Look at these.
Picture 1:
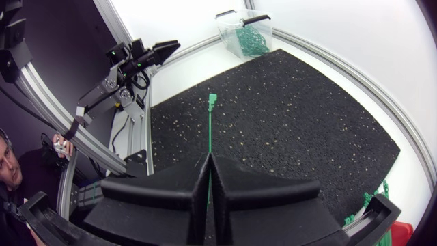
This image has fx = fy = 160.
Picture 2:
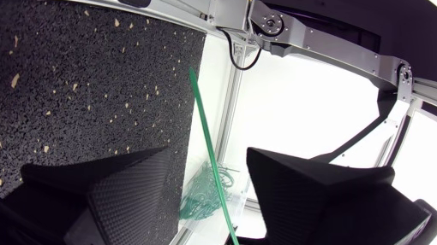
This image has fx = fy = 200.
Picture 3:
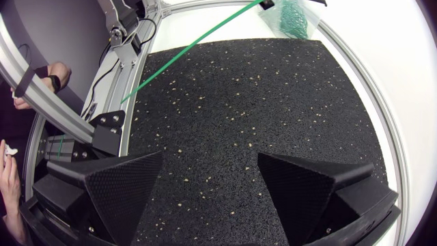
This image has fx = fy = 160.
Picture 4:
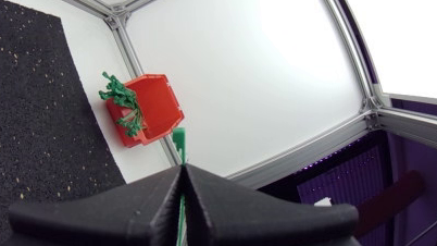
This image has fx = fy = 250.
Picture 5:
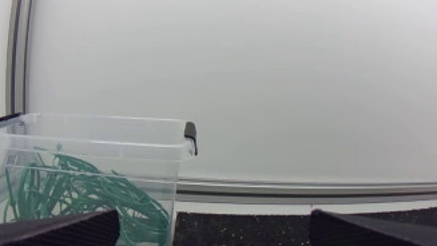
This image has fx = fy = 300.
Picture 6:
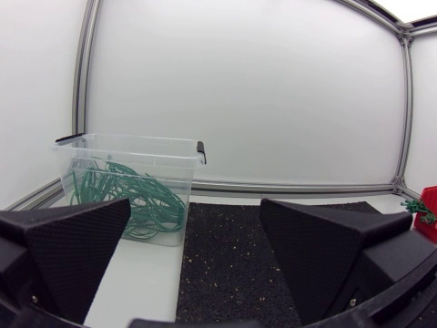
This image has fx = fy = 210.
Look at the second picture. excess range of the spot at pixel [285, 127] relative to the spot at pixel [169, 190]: 35 centimeters
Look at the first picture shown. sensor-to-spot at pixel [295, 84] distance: 41 centimeters
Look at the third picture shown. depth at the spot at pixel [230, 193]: 22 centimeters
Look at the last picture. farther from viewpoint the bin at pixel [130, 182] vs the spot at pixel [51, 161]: The spot at pixel [51, 161]
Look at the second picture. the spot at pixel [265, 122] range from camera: 77 centimeters
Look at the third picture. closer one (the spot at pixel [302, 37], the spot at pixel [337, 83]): The spot at pixel [337, 83]
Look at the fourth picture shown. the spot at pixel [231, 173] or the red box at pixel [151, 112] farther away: The spot at pixel [231, 173]
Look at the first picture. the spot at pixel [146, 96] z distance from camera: 61 centimeters
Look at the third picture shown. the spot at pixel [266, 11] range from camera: 45 centimeters
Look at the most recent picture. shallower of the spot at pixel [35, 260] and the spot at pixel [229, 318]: The spot at pixel [35, 260]
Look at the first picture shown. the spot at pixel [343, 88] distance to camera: 35 centimeters
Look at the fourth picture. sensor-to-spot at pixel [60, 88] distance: 36 centimeters
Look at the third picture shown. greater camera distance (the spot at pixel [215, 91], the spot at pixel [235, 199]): The spot at pixel [215, 91]
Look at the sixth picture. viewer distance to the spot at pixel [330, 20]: 54 centimeters
